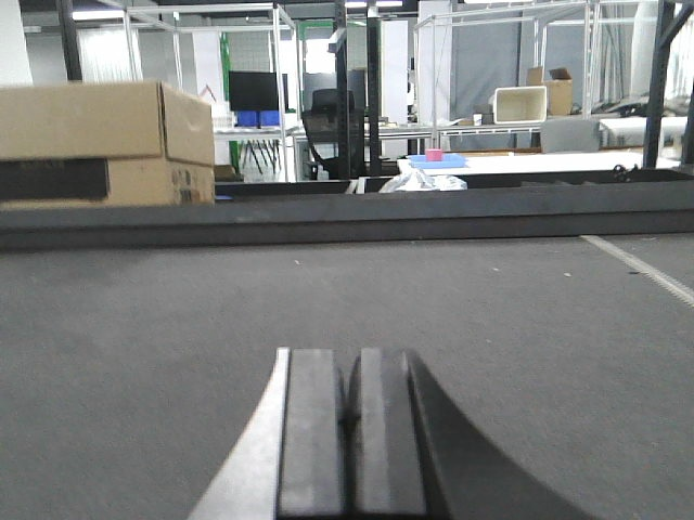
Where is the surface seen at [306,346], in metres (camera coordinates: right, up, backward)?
(-0.041, -0.105, -0.541)

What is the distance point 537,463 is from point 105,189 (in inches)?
33.53

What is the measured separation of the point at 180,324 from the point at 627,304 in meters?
0.504

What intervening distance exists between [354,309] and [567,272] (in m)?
0.302

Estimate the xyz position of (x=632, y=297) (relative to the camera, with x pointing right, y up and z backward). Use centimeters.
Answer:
(33.1, -6.4, -62.6)

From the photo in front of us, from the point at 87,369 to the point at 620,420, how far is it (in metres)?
0.463

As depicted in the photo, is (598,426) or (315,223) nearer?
(598,426)

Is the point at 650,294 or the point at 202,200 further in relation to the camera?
the point at 202,200

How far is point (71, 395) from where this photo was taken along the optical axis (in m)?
0.468

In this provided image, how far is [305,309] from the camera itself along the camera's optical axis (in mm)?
638

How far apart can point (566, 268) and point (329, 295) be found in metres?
0.331

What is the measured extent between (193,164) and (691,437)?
909mm

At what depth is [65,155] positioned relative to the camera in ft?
3.109

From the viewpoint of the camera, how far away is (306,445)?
88mm

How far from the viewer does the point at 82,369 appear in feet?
1.692

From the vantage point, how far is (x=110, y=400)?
0.457 m

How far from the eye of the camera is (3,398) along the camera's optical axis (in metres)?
0.473

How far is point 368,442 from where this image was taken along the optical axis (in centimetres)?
9.0

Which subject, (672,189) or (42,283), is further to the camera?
(672,189)

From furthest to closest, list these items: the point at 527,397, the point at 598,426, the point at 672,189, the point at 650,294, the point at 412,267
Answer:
the point at 672,189
the point at 412,267
the point at 650,294
the point at 527,397
the point at 598,426

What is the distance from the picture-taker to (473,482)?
0.249 ft

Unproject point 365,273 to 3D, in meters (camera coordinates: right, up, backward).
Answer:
(0.028, -0.044, -0.757)

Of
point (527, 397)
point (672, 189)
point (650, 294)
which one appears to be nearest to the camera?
point (527, 397)
